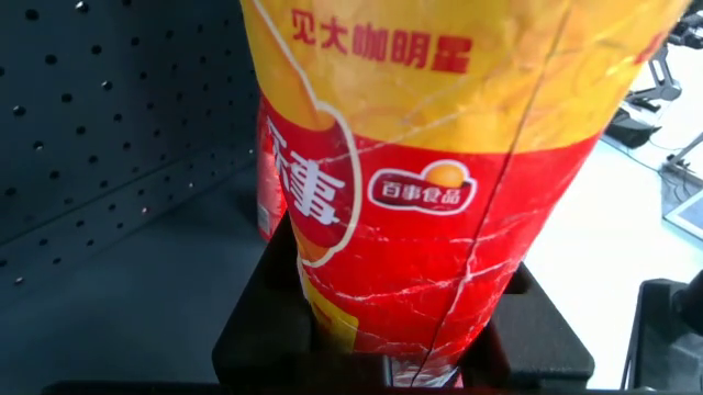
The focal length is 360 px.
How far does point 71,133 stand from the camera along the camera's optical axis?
0.237 meters

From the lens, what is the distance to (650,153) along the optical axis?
191.0 cm

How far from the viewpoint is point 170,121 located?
0.293 meters

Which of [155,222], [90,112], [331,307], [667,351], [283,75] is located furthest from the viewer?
[667,351]

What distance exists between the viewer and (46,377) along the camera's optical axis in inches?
9.23

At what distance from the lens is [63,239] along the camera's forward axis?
0.270 metres

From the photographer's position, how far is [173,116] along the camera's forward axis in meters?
0.293

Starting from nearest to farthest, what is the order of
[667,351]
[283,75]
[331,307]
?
[283,75] → [331,307] → [667,351]

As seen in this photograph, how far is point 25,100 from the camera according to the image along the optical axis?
0.679ft

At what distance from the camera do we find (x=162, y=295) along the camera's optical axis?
0.291 metres

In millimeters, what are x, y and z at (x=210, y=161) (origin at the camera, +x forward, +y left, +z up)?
(355, 139, 39)

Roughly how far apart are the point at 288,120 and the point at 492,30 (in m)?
0.027

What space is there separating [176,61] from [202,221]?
148mm

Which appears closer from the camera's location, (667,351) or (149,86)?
(149,86)

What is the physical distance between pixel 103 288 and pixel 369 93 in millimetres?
324

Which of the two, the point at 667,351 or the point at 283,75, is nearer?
the point at 283,75

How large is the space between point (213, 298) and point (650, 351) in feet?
1.723

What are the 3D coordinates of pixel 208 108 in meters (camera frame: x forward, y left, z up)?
(0.317, 0.126, 0.082)

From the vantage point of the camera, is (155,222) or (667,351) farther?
(667,351)

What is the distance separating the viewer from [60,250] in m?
0.273

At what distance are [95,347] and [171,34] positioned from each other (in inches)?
9.00

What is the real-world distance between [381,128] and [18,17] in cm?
24.0

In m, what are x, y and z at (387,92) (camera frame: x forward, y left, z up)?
(0.040, -0.004, 0.012)
